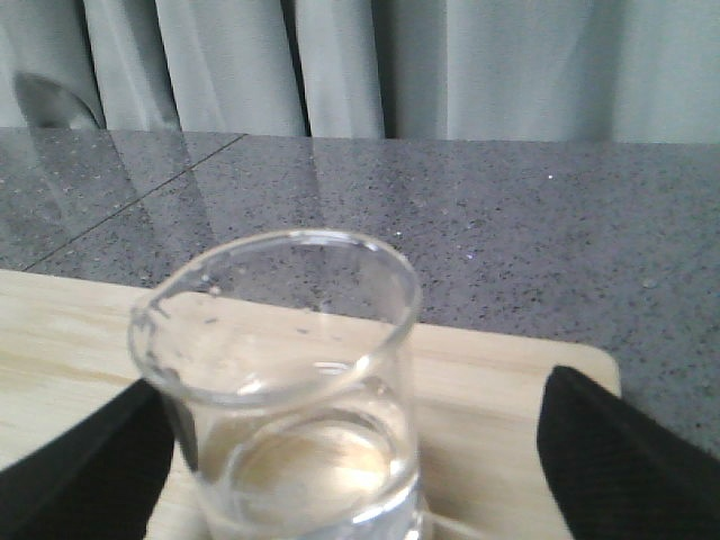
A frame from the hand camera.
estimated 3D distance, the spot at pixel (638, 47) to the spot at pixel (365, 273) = 31.9 centimeters
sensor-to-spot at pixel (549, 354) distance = 16.4 centimeters
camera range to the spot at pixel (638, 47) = 35.9 centimeters
